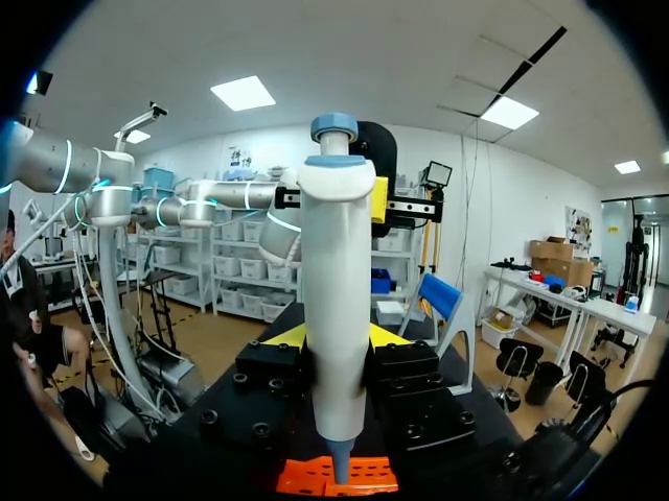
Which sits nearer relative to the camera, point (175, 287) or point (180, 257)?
point (175, 287)

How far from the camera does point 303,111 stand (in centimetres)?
239.6

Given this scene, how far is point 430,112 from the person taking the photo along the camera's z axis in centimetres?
215.2

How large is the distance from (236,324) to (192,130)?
295.6 centimetres

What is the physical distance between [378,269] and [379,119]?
195.3cm

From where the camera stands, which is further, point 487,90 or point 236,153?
point 236,153

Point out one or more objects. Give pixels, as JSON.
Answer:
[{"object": "pipette", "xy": [337, 283]}]

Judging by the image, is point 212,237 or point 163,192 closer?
point 212,237

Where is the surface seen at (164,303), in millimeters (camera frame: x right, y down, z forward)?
(-1411, 480, 1323)

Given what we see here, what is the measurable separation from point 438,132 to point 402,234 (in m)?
1.727

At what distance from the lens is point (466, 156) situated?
8.368 feet

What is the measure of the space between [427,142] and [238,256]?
2.978 meters

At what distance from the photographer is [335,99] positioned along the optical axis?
2135 millimetres

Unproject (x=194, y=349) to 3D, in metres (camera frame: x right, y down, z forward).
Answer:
(-1.353, 0.989, 1.571)

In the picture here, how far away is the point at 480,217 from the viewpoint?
258.2cm

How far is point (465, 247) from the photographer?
2612 millimetres

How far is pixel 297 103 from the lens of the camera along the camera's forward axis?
2219mm

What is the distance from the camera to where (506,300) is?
2.538 m
